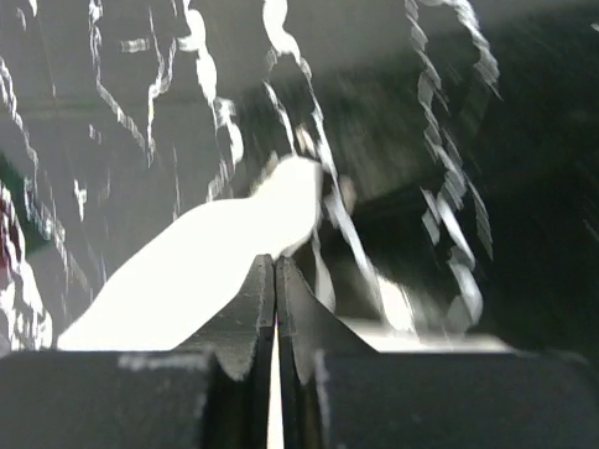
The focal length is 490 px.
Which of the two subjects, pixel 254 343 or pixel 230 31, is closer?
pixel 254 343

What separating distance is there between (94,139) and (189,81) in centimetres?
6.5

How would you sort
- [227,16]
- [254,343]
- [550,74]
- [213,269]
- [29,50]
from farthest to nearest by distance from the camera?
[29,50]
[213,269]
[227,16]
[550,74]
[254,343]

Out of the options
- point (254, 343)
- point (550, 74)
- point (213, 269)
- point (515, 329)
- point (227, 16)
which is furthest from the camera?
point (213, 269)

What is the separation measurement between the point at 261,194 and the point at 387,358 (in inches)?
5.43

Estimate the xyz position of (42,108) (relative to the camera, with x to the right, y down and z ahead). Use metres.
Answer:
(-0.123, -0.056, 0.225)

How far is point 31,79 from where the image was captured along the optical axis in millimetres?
224

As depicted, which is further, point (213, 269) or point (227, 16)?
point (213, 269)

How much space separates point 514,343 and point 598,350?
0.78 inches

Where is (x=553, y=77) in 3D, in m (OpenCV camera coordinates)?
(0.061, -0.035, 0.116)

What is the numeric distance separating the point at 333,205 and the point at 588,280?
0.072 m

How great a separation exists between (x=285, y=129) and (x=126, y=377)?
0.132 meters

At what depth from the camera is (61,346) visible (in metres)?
0.271

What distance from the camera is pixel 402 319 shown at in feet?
0.507

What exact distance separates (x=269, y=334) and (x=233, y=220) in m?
0.095

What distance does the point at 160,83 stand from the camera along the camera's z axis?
0.596 feet

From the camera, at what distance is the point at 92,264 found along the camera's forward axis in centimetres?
23.5

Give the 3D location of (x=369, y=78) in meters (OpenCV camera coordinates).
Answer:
(0.020, -0.042, 0.139)

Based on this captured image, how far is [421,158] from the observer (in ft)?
0.452

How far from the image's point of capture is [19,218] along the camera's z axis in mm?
262

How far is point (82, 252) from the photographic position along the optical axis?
0.237 m

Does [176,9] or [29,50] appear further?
[29,50]

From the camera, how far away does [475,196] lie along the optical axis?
0.436ft
